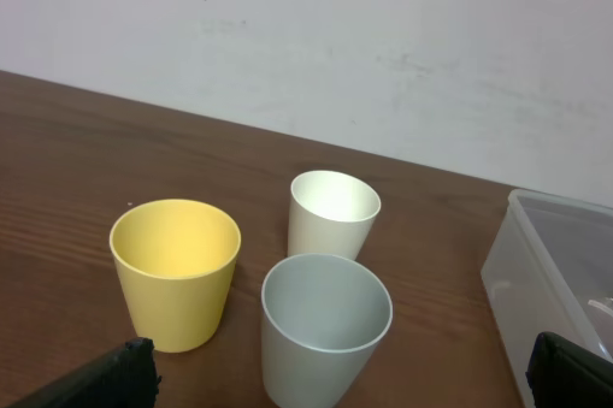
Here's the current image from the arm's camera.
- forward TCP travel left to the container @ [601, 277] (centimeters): 27.0
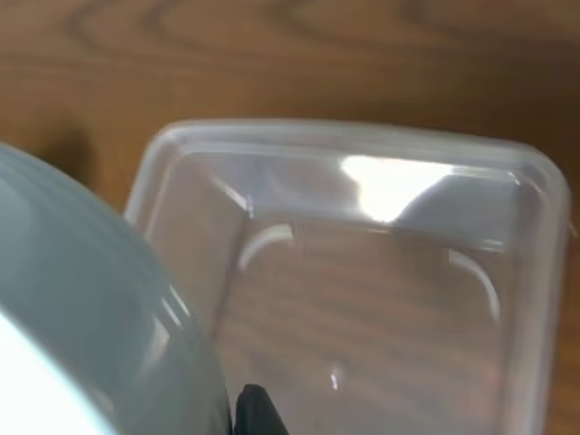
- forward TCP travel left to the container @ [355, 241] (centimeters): 22.0
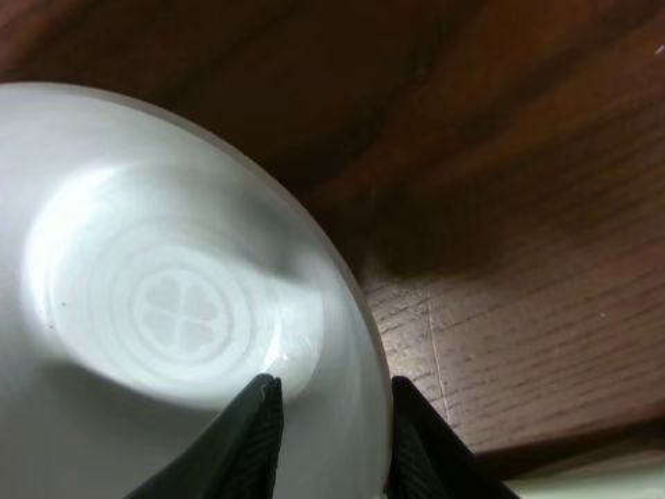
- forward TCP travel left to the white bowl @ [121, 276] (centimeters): 3.2
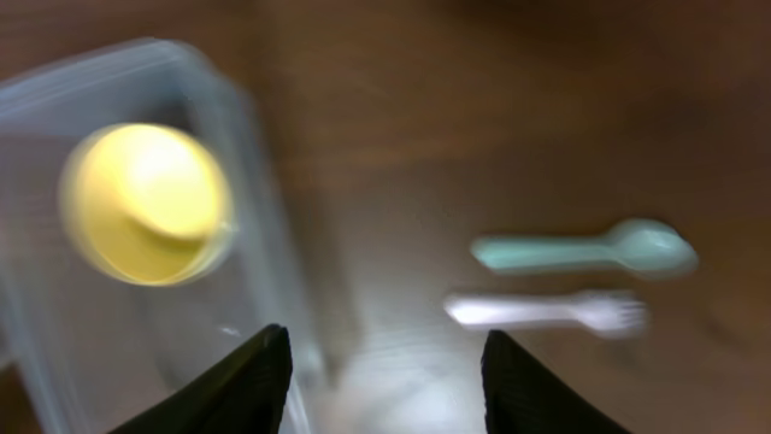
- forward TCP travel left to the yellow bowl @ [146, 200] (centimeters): 21.9
